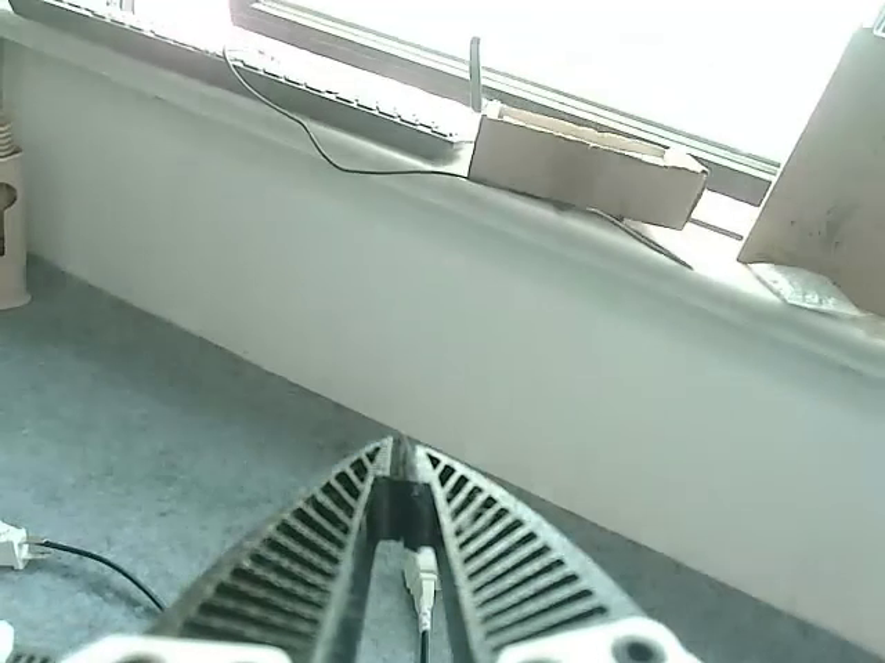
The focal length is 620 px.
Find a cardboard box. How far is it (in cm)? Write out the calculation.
Location: (581, 165)
Opposite edges: (476, 140), (700, 197)
Apparent size = √((700 − 476)² + (197 − 140)²) = 231 px
Real size ≈ 17.0 cm
Distance from the camera = focal length × real size / apparent size = 620 × 17.0 / 231 = 45.6 cm
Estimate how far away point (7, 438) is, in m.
0.465
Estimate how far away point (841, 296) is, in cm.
44.0
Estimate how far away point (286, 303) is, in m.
0.626
